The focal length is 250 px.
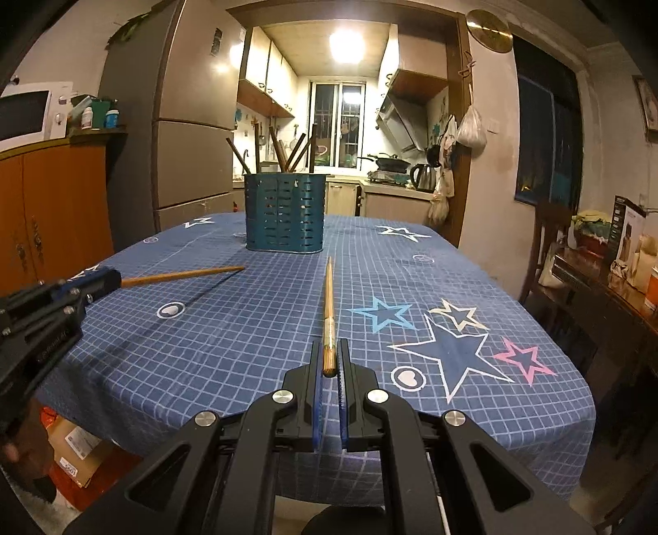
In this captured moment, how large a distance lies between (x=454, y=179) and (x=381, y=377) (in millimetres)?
1495

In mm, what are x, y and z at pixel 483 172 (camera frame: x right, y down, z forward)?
(910, -633, 1181)

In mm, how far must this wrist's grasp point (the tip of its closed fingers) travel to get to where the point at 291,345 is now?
98

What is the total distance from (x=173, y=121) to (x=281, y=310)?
3.163 feet

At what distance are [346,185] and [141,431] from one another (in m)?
3.094

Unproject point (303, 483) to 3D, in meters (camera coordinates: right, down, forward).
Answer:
(-0.016, 0.130, 0.123)

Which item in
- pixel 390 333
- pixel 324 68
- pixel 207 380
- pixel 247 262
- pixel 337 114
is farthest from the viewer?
pixel 337 114

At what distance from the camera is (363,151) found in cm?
325.2

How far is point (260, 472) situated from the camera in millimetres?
44

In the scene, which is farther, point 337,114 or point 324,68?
point 337,114

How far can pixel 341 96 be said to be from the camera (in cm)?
294.2

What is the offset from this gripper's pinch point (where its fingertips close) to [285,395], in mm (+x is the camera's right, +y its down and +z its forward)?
(-15, 2, -51)

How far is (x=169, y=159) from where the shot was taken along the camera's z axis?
29.89 inches

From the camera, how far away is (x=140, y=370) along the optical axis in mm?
162

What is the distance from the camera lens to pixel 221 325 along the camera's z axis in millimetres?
236

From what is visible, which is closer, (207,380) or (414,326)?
(207,380)

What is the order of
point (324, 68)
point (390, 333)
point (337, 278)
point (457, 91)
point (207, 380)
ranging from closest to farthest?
point (207, 380) → point (390, 333) → point (337, 278) → point (457, 91) → point (324, 68)

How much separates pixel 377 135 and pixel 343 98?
773 mm

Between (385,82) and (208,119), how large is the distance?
61.52 inches

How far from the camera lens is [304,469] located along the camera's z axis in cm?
12.0

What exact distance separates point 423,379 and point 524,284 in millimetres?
1814

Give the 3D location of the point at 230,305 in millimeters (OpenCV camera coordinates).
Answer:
(-111, 28, 275)

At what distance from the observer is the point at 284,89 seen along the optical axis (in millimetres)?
2338

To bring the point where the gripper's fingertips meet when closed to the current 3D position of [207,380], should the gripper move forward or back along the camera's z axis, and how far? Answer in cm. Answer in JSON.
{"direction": "forward", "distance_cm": 3.9}

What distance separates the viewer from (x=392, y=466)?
0.154 ft

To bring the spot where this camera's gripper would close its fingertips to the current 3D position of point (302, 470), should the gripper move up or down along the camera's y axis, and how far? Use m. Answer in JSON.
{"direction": "down", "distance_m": 0.078}

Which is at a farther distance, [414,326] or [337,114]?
[337,114]
